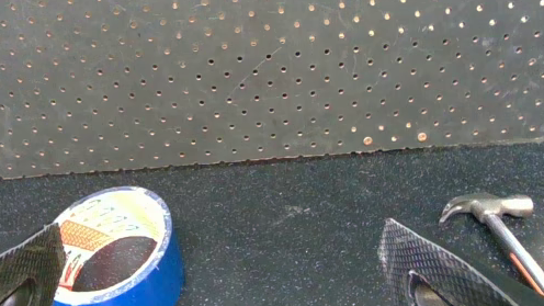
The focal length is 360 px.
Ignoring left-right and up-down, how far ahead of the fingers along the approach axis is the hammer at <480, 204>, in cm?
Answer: 13.1 centimetres.
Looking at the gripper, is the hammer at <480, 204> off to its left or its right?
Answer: Right.
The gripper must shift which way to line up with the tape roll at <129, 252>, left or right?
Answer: Left.
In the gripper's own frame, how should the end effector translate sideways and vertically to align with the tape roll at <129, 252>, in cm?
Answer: Left: 7.3 centimetres, then down: 15.1 centimetres.
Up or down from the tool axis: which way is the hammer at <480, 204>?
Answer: Down.
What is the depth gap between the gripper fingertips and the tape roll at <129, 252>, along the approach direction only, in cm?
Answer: 11.9 centimetres.
